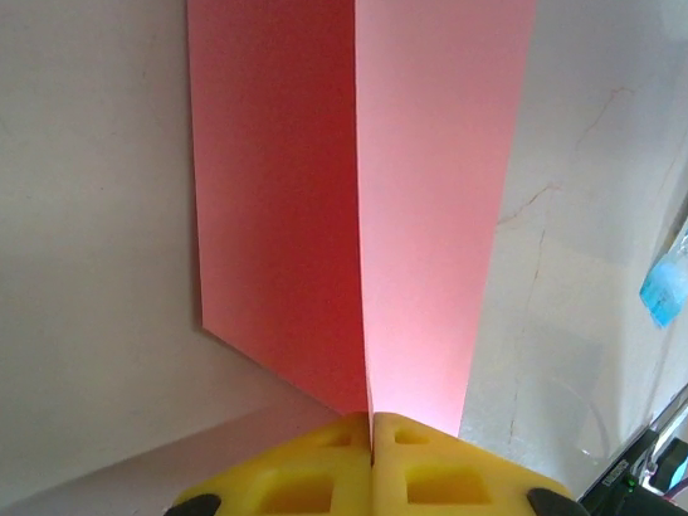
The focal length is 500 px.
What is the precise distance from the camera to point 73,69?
7.0cm

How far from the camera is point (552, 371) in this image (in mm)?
230

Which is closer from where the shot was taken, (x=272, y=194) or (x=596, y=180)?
(x=272, y=194)

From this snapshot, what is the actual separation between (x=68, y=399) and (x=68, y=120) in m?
0.045

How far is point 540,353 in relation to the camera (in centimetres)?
21.3

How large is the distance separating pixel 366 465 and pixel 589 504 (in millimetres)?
378

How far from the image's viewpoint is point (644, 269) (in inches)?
11.13

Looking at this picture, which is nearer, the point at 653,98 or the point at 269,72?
the point at 269,72

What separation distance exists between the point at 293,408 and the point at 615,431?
0.333 metres

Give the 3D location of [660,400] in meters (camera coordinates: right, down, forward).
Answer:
(0.296, 0.133, 0.446)

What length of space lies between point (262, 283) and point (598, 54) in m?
0.151

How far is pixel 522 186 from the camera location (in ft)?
0.526

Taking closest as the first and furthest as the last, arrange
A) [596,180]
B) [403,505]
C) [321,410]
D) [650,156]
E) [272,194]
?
[403,505] < [272,194] < [321,410] < [596,180] < [650,156]

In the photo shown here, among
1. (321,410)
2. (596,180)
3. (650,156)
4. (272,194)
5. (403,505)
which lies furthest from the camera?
(650,156)

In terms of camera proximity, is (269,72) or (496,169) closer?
(269,72)

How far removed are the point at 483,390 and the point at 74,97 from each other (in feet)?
0.539

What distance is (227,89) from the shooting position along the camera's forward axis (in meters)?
0.078

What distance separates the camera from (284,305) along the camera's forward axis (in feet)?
0.293

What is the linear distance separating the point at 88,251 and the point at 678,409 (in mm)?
632

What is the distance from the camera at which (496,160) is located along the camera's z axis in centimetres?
14.3

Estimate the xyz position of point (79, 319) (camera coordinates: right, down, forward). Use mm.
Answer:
(-42, 10, 81)

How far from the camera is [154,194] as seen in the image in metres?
0.082

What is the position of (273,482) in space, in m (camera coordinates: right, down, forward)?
(-0.010, 0.032, 0.071)
